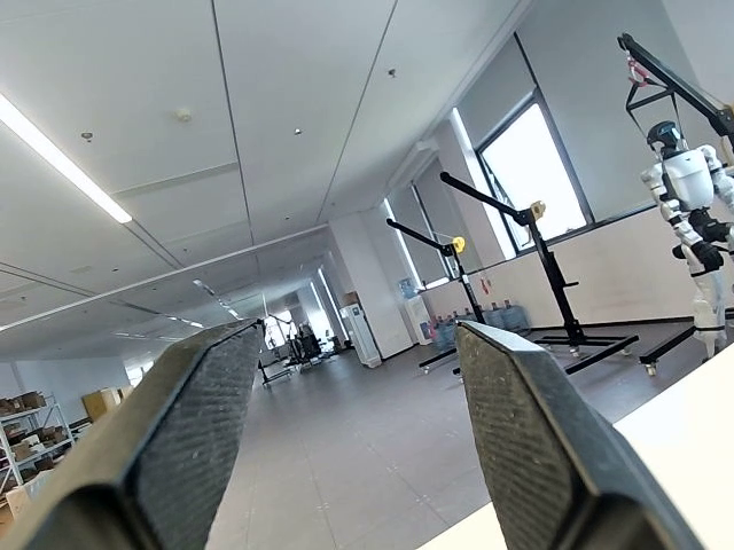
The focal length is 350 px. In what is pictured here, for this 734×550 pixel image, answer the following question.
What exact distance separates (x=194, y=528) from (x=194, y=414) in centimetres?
2.1

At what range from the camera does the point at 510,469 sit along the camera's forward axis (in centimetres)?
6.9

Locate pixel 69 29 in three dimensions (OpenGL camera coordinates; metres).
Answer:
(-1.375, 1.257, -1.569)

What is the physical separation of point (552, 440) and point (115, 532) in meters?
0.068

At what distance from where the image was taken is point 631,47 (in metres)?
1.377

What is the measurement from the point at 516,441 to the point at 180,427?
0.204 feet

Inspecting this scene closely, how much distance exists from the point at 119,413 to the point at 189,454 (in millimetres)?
14

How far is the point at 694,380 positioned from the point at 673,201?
1.402m

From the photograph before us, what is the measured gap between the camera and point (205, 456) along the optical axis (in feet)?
0.230

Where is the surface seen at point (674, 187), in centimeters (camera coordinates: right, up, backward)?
(134.4, 49.2, -151.2)

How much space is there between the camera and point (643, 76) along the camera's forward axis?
1.429 metres

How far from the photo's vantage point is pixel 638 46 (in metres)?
1.371

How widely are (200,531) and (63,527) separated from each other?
2.8cm

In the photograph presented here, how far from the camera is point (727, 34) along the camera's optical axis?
5.226ft

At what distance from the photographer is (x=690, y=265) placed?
1517mm

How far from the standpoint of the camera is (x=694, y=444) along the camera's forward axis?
42.2 cm

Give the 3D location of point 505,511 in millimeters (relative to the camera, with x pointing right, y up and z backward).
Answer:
(29, -44, -72)

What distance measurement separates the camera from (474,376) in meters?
0.087
